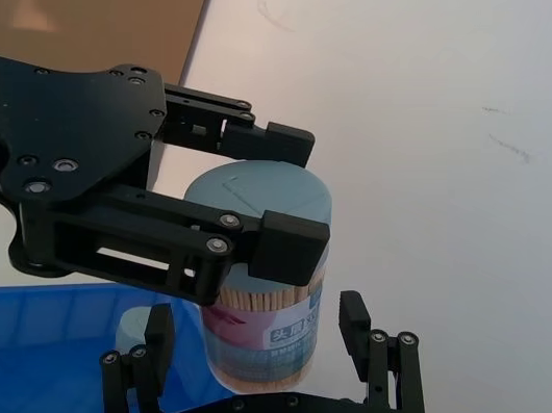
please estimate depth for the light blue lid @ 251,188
140mm.
